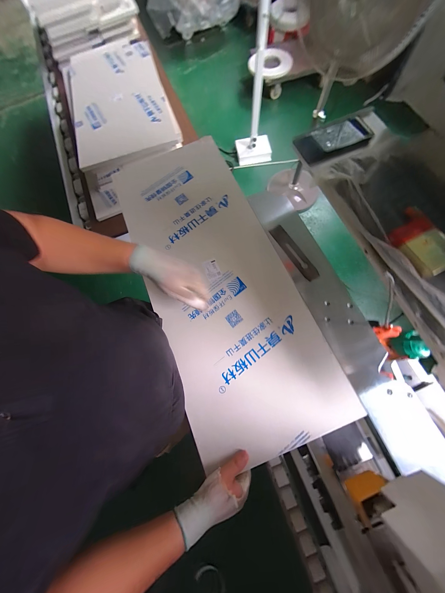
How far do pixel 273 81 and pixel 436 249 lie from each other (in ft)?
7.659

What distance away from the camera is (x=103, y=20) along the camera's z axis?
104.6cm

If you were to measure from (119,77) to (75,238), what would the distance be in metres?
1.077

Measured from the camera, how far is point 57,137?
1.169 meters

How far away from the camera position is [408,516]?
288 mm

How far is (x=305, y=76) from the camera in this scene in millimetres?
1775

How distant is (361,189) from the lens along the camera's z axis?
14.46 inches

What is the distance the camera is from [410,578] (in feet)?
1.012

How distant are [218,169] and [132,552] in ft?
2.873

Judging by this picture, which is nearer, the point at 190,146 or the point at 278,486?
the point at 278,486

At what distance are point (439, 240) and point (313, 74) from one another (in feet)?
7.764

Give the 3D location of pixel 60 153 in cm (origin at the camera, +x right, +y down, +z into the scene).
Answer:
(-88.9, -78.6, 108.6)

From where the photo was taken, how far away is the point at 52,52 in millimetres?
1131

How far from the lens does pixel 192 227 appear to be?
581 millimetres

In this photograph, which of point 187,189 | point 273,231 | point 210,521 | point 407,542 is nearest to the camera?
point 407,542

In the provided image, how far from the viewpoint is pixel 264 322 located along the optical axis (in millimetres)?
488

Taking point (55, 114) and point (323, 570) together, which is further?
point (55, 114)

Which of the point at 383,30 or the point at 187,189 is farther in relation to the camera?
the point at 383,30

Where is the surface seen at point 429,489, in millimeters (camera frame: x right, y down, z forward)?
(322, 300, 308)

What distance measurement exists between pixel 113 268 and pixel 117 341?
5.74 inches

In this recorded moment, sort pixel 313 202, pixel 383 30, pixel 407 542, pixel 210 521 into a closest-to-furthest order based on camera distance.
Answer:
pixel 407 542 < pixel 210 521 < pixel 383 30 < pixel 313 202

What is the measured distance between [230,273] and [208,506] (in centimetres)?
47.6

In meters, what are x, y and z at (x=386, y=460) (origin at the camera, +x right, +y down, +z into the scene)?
(0.368, 0.369, 0.445)
